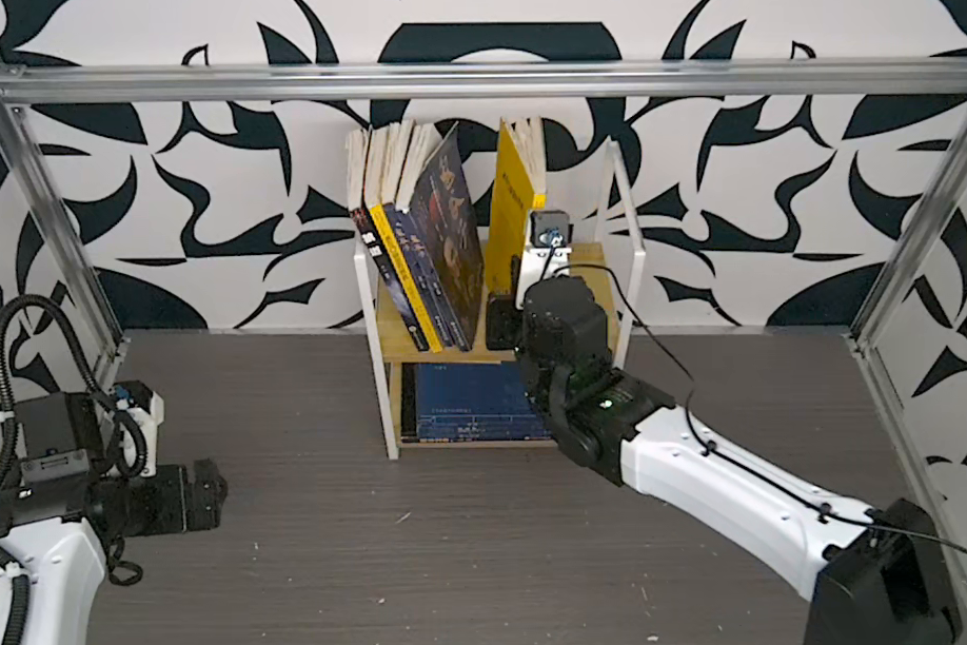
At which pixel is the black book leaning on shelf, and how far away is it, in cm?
(381, 257), 82.5 cm
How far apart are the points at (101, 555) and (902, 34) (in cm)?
102.6
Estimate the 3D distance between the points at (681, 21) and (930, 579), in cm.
69.8
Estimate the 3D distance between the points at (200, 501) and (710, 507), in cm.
47.1
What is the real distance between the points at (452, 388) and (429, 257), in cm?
26.6
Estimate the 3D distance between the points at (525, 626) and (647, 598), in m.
0.153
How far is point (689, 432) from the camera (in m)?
0.617
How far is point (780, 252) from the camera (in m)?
1.200
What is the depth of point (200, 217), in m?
1.130
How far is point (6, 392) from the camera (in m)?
0.641
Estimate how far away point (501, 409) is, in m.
1.039
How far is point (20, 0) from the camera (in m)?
0.903
